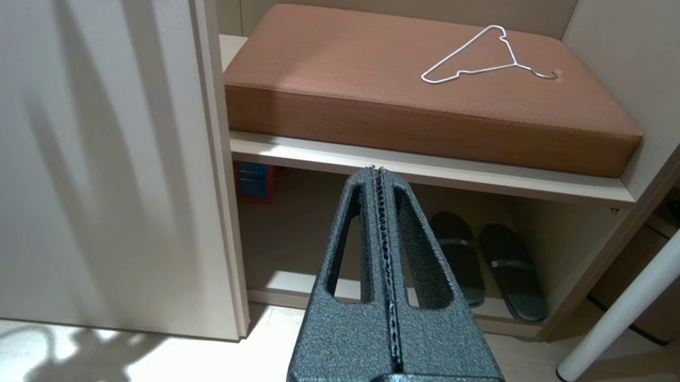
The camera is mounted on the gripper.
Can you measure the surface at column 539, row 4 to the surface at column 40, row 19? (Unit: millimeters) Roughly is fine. 973 millimetres.
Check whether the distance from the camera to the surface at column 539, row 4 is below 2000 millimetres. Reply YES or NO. YES.
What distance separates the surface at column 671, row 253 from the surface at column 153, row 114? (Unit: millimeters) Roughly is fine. 783 millimetres.
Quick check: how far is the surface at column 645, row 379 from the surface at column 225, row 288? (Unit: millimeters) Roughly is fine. 942 millimetres.
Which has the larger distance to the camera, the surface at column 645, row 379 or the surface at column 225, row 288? The surface at column 645, row 379.
